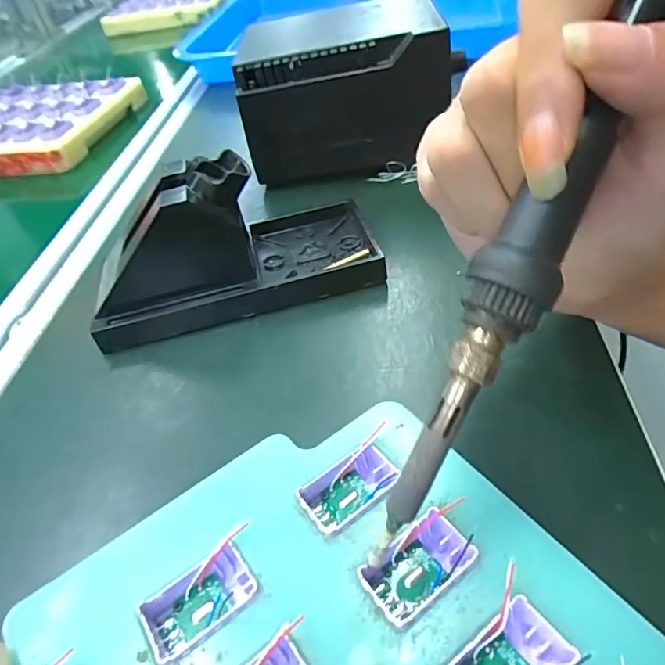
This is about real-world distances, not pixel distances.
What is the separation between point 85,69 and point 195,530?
112.8cm

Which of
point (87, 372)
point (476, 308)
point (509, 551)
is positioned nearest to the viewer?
point (476, 308)

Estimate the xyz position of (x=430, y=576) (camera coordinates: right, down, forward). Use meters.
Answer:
(0.029, 0.072, 0.149)

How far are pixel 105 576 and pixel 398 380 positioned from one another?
13.7 cm

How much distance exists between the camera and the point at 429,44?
31.0 cm

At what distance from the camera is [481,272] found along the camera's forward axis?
124mm

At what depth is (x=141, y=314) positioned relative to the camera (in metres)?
0.266

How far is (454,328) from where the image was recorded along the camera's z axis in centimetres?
24.7

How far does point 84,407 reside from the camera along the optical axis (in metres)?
0.277

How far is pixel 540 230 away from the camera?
121 millimetres

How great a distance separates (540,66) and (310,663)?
0.158 m

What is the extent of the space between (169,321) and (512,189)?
187 mm

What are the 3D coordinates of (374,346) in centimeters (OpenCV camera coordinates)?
(2.1, 0.7, 25.0)

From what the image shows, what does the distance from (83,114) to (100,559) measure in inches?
19.28

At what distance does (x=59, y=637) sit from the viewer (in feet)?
0.468

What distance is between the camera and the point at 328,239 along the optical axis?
30.8 cm

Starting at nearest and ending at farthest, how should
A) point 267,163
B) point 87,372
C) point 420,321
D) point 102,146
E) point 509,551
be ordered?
point 509,551 → point 420,321 → point 87,372 → point 267,163 → point 102,146

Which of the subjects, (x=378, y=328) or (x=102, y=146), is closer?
(x=378, y=328)

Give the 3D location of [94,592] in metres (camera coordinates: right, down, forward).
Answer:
(-0.071, 0.077, 0.150)

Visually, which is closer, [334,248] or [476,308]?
[476,308]

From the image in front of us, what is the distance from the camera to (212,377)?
25.0 centimetres

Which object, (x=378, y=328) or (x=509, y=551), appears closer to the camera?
(x=509, y=551)

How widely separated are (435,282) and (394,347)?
5.1 cm
